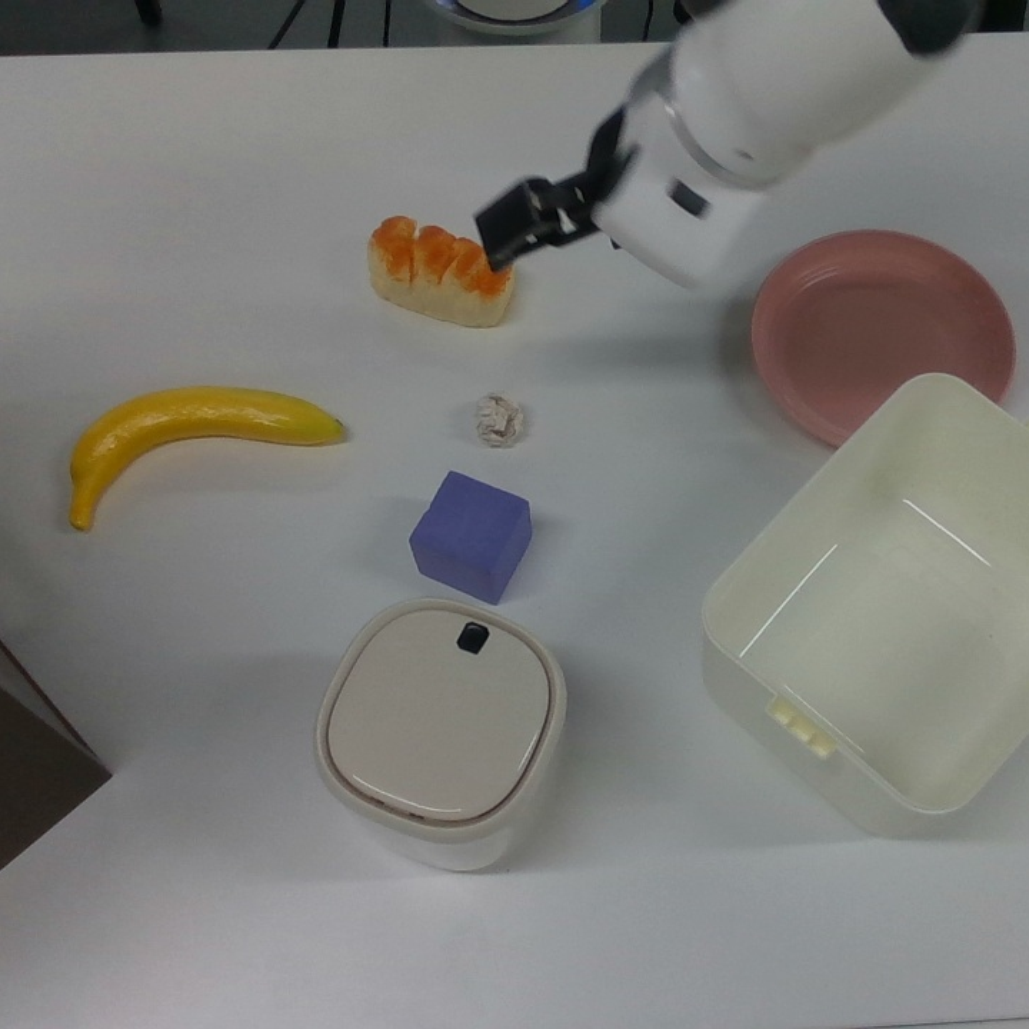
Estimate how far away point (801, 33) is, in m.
0.54
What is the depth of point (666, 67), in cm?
62.2
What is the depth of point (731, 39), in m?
0.57
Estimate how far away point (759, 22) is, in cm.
55.6
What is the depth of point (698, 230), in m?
0.63
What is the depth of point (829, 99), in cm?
55.9
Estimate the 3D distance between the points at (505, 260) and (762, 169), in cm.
20.8
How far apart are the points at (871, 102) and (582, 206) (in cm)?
20.2
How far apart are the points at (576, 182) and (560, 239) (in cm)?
4.0
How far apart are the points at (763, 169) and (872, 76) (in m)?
0.09
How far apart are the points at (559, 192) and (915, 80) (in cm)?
22.5
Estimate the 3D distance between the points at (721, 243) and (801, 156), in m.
0.06
